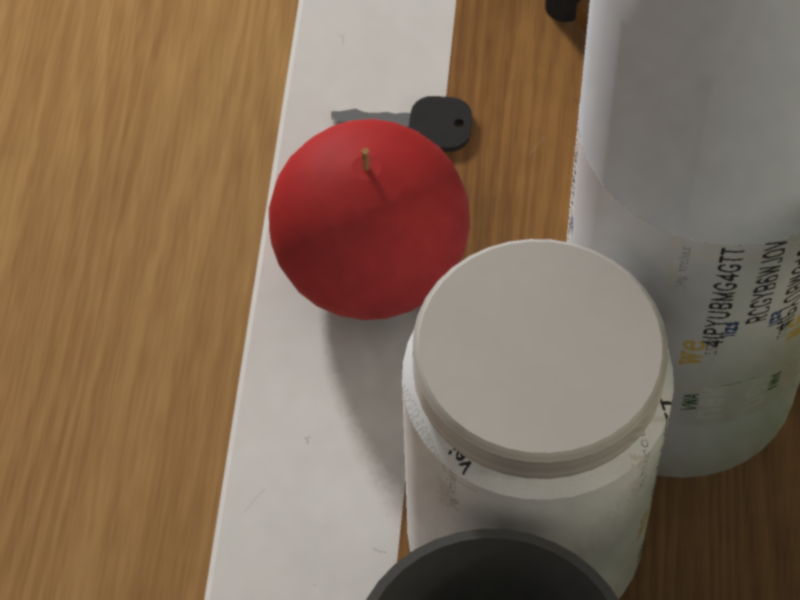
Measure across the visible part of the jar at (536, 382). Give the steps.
True size ≈ 8.8 cm
Edge pixels: (507, 528), (566, 242)
Apparent size = √((566 − 507)² + (528 − 242)²) = 292 px
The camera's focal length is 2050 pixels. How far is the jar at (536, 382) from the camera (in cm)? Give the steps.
Distance from the camera = focal length × true size / apparent size = 2050 × 8.8 / 292 = 61.8 cm
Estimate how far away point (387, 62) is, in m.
0.827
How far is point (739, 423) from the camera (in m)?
0.700
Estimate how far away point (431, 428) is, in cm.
60.7
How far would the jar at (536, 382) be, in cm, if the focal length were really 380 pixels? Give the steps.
Distance from the camera = focal length × true size / apparent size = 380 × 8.8 / 292 = 11.5 cm
